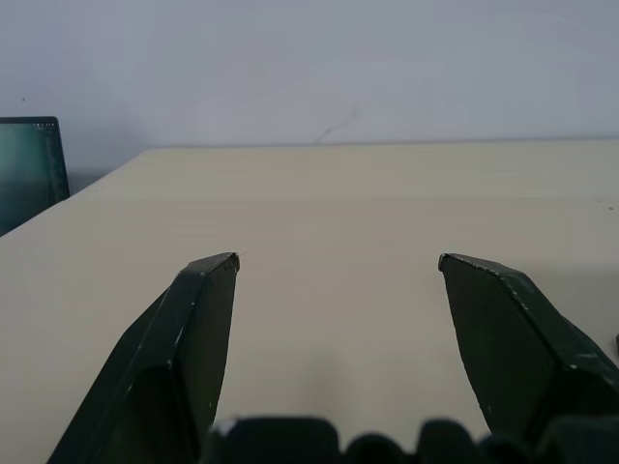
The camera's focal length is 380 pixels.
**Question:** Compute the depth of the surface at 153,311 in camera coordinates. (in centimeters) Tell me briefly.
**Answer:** Roughly 6.8 centimeters.

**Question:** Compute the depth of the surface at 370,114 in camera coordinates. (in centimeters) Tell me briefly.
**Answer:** Roughly 53.2 centimeters.

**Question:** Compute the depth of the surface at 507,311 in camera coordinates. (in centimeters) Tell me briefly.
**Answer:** Roughly 7.1 centimeters.

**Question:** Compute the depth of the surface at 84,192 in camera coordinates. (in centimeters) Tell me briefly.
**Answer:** Roughly 46.5 centimeters.

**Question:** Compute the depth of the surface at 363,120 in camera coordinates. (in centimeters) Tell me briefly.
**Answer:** Roughly 53.8 centimeters.

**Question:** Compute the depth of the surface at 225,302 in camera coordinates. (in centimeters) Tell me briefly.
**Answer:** Roughly 8.8 centimeters.

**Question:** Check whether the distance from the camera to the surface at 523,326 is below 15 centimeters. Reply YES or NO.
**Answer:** YES

